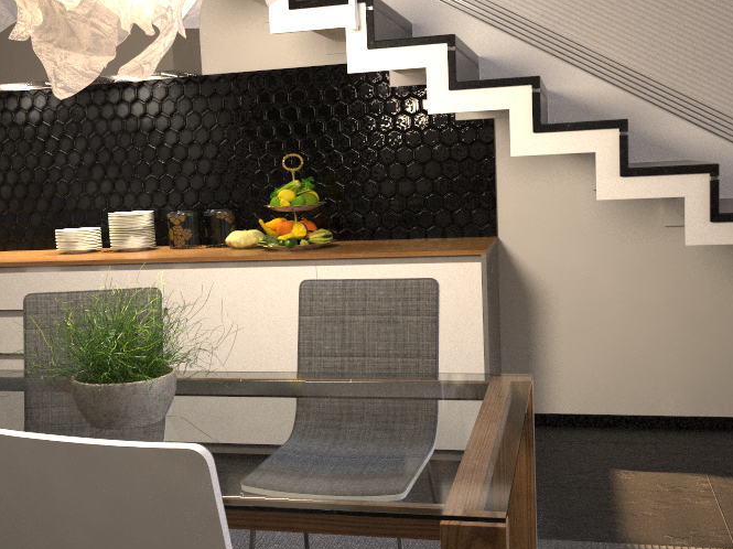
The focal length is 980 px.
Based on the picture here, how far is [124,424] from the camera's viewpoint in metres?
2.09

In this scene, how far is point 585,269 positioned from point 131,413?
111 inches

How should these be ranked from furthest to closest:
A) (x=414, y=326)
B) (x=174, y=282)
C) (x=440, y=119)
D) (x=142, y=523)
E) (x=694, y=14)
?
1. (x=440, y=119)
2. (x=174, y=282)
3. (x=694, y=14)
4. (x=414, y=326)
5. (x=142, y=523)

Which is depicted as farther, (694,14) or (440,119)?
(440,119)

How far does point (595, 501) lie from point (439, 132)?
5.87ft

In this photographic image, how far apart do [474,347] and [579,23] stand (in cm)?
132

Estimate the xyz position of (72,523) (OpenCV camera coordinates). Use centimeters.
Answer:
(-42, 35, 136)

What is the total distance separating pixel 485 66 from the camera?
4431 mm

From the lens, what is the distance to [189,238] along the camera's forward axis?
182 inches

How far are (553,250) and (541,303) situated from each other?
0.81 feet

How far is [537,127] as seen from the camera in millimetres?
3533

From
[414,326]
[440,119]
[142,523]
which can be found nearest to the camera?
[142,523]

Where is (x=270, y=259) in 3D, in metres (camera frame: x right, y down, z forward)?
(-0.41, -0.06, 4.11)

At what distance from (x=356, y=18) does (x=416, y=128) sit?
1.00 meters

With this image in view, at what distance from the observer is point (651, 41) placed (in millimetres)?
3381

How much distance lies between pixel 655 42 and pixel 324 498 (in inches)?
92.4

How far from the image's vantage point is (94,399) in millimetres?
2066

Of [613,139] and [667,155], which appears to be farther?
[667,155]

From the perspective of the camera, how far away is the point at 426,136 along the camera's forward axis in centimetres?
451

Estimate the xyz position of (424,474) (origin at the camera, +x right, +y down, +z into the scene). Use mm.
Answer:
(102, 353, 1733)

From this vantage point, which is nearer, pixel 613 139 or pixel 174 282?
pixel 613 139

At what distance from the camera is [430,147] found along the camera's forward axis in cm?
451

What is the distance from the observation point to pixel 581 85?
436 cm
